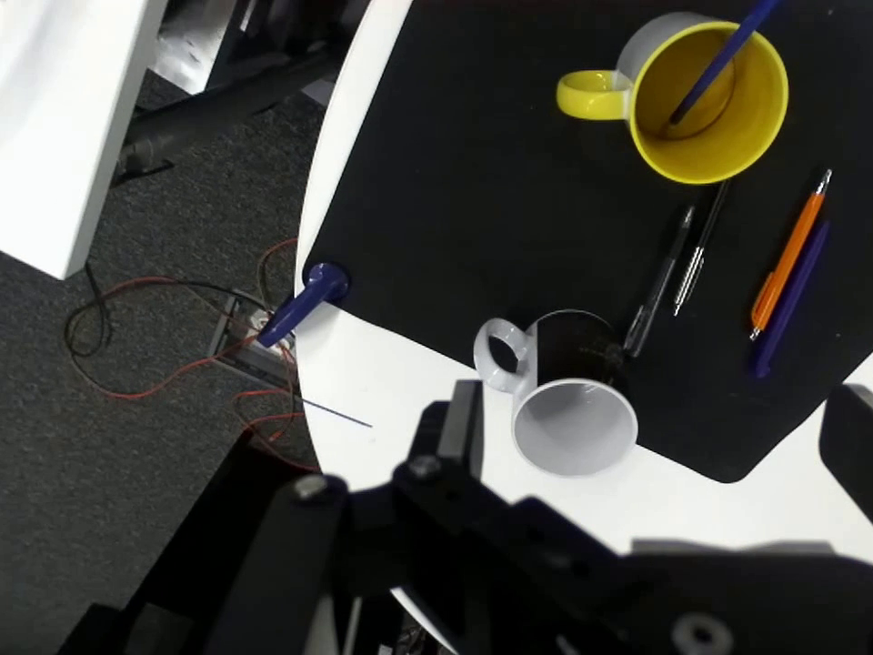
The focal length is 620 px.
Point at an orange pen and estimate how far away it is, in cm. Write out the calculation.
Location: (777, 278)
Edge pixels: (749, 337), (829, 168)
Apparent size = sqrt((829 - 749)^2 + (337 - 168)^2) = 187 px
Actual size ≈ 14.0 cm
Depth = focal length * actual size / apparent size = 620 * 14.0 / 187 = 46.4 cm
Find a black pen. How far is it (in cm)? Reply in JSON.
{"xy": [640, 328], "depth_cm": 49.5}
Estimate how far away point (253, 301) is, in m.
1.348
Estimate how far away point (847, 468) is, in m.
0.148
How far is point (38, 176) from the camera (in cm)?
46.8
